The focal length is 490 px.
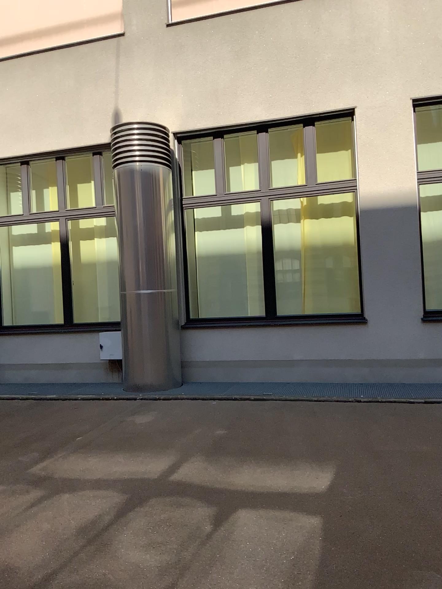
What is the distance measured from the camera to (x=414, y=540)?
8.59 ft

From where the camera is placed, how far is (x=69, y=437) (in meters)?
4.71

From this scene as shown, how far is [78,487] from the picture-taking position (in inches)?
139

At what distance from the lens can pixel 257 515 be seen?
9.74 feet

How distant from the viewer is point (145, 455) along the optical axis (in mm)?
4090

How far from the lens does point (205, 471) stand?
368 cm

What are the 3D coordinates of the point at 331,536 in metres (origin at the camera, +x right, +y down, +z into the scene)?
(0.60, 1.34, 2.70)

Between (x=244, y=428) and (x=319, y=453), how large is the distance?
97cm

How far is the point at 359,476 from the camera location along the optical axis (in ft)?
11.4

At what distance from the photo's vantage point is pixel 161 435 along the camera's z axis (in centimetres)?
462

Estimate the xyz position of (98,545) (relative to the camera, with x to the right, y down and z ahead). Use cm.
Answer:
(-68, 140, 271)

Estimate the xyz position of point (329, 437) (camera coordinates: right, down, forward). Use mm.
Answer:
(948, 1277, 4332)

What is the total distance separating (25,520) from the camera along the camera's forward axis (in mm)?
3072

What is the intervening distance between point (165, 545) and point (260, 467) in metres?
1.21
